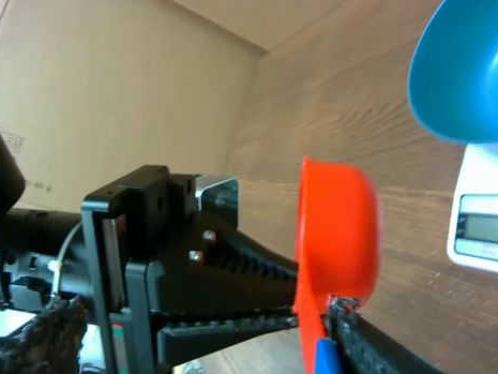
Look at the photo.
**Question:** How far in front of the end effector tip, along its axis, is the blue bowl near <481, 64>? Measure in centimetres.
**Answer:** The blue bowl near <481, 64>: 25.2 centimetres.

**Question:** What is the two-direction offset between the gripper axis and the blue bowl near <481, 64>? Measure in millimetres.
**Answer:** It's 240 millimetres to the right and 46 millimetres up in the gripper's frame.

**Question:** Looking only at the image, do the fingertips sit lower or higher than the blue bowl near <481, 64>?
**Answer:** In the image, the fingertips appear lower than the blue bowl near <481, 64>.

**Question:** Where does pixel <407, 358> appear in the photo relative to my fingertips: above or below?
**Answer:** In the photo, pixel <407, 358> is below the fingertips.

